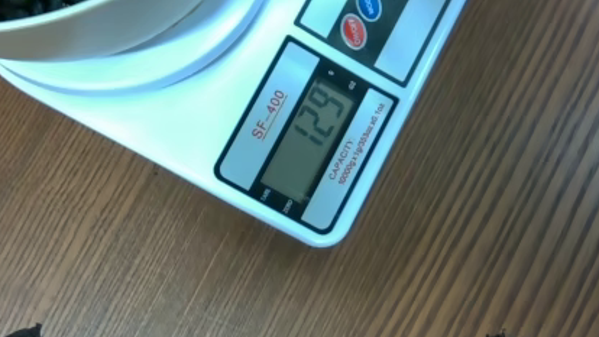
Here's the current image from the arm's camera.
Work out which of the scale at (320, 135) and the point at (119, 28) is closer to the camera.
Going with the point at (119, 28).
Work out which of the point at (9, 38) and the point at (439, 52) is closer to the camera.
Going with the point at (9, 38).
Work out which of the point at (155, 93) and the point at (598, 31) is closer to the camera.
Going with the point at (155, 93).
